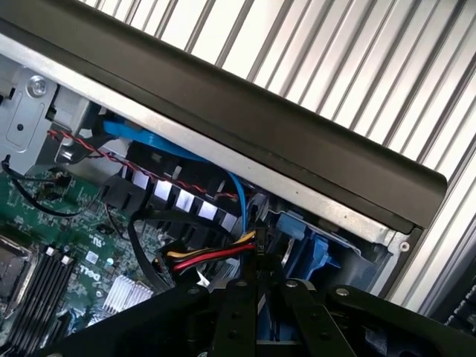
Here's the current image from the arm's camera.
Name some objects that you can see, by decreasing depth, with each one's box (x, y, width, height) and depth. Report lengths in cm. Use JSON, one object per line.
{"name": "black memory slot", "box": [7, 254, 67, 102], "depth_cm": 34.2}
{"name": "green circuit board", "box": [0, 174, 161, 155], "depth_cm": 33.5}
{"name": "black cable", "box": [1, 156, 100, 62], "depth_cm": 32.9}
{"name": "silver heatsink", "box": [103, 275, 49, 40], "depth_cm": 32.5}
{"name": "black cable", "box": [7, 170, 50, 14], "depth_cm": 30.1}
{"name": "black cable", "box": [141, 210, 94, 36], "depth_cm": 24.0}
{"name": "red twisted wire", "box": [48, 129, 190, 70], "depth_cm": 19.4}
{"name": "blue flat cable", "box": [103, 120, 144, 114], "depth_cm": 18.2}

